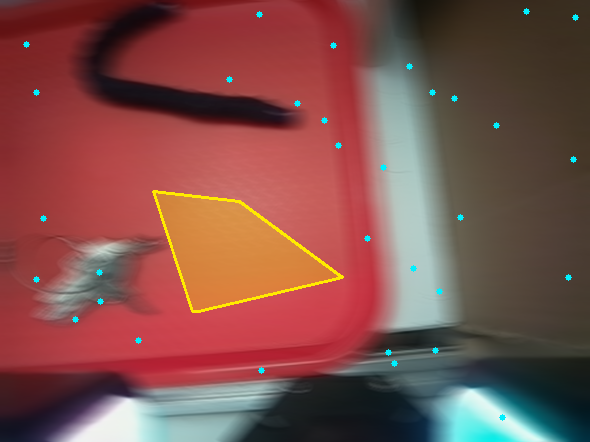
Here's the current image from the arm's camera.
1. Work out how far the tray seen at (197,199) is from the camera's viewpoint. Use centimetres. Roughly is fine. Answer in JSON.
{"value_cm": 31}
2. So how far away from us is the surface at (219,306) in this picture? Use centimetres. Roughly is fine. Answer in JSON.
{"value_cm": 30}
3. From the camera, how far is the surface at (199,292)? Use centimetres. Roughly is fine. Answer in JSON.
{"value_cm": 30}
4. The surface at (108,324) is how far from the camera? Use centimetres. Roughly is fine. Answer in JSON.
{"value_cm": 29}
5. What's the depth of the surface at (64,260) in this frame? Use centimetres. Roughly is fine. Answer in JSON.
{"value_cm": 30}
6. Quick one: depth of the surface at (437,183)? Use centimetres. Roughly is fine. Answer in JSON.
{"value_cm": 31}
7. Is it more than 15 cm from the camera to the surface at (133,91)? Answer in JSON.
{"value": true}
